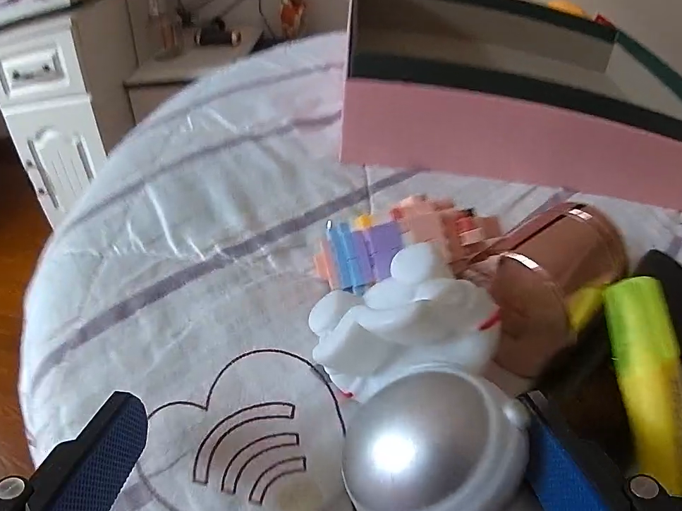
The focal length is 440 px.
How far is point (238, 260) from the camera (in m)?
0.162
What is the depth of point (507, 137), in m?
0.192
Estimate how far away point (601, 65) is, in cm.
34.8
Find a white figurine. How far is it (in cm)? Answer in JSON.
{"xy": [422, 316], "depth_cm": 9.9}
